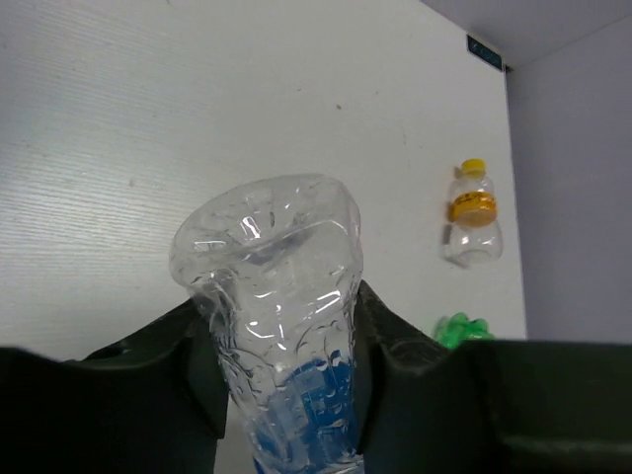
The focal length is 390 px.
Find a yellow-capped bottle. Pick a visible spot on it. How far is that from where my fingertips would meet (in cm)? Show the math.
Where the fingertips would meet: at (294, 284), depth ≈ 14.9 cm
Yellow-capped bottle: at (475, 232), depth ≈ 53.1 cm
Forward = object depth − fingertip depth = 53.1 − 14.9 = 38.2 cm
Right of the fingertips ≈ 23.5 cm
Down from the fingertips ≈ -2.8 cm
Distance = √(forward² + right² + down²) = √(38.2² + 23.5² + (-2.8)²) = 44.9 cm
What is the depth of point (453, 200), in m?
0.56
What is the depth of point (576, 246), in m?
0.64
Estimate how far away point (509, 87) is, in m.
0.75
